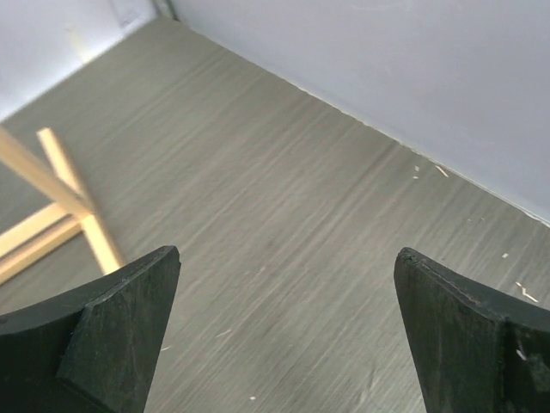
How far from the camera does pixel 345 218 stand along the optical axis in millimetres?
326

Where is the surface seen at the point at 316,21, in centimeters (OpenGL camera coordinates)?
(4.2, 18.4, -36.9)

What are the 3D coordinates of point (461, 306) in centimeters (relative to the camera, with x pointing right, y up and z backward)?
(4.6, -2.5, -8.9)

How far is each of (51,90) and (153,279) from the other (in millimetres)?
478

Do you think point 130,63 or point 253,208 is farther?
point 130,63

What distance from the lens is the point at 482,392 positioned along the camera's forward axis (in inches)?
3.15

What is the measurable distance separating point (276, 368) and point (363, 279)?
3.76 inches

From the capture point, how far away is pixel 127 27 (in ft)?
1.819

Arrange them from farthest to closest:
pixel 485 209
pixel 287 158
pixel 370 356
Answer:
pixel 287 158 > pixel 485 209 > pixel 370 356

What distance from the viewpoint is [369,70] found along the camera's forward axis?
0.362 meters

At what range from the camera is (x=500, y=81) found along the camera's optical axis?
270mm

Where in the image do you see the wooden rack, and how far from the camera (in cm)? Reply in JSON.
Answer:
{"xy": [18, 164], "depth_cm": 27.4}

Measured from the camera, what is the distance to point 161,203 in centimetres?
36.7

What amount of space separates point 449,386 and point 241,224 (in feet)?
0.844

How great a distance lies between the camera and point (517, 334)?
0.067 metres

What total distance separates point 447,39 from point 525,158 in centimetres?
11.8

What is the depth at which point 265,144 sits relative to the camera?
38.5 cm

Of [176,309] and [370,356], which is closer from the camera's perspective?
[370,356]
